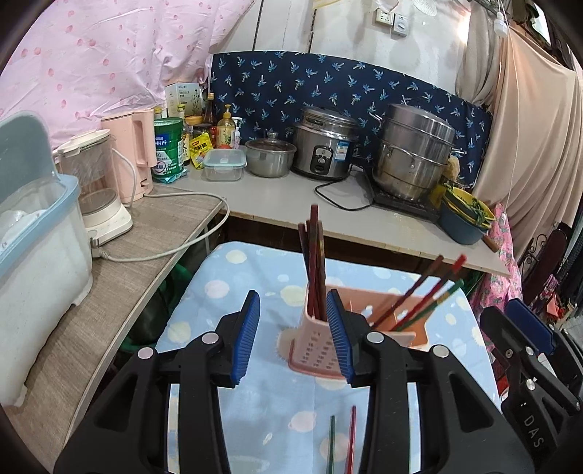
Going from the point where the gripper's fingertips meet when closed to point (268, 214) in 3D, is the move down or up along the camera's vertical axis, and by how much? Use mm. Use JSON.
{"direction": "up", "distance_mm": 93}

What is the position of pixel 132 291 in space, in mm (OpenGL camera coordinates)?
(-261, -90, -291)

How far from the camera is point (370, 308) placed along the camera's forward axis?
28.5cm

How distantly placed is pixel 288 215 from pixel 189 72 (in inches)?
32.85

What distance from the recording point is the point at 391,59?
77.3 centimetres

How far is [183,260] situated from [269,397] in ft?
1.70

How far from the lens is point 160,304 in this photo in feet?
1.72

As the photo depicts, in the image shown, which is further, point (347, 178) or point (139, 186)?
point (347, 178)

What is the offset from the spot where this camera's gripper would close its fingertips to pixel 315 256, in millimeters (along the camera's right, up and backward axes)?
(25, 12, -114)

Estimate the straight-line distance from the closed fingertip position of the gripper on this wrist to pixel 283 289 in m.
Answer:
0.32

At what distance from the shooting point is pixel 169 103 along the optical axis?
0.73 meters

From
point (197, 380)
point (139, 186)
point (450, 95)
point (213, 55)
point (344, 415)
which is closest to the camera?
point (197, 380)

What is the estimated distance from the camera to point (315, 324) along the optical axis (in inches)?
8.84

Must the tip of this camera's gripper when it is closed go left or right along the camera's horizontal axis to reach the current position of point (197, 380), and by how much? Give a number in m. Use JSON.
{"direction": "left", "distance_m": 0.029}

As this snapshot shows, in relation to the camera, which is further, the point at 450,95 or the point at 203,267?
the point at 450,95

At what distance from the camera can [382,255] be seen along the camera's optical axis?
642 mm

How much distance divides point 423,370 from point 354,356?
28 millimetres

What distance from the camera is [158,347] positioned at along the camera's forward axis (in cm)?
28.6

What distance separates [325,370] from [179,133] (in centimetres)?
73.5

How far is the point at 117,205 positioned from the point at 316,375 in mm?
540

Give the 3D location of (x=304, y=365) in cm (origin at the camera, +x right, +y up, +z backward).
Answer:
(1.7, -19.1, -29.2)

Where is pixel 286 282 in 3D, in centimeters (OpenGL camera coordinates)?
(-1.1, -9.5, -45.3)

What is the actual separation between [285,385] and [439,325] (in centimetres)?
35.4

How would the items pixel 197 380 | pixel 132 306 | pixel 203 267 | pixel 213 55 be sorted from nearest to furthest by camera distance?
pixel 197 380 < pixel 132 306 < pixel 203 267 < pixel 213 55

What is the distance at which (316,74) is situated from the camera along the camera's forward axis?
0.81 metres

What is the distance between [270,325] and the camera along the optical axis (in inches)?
14.34

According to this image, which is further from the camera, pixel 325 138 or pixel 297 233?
pixel 325 138
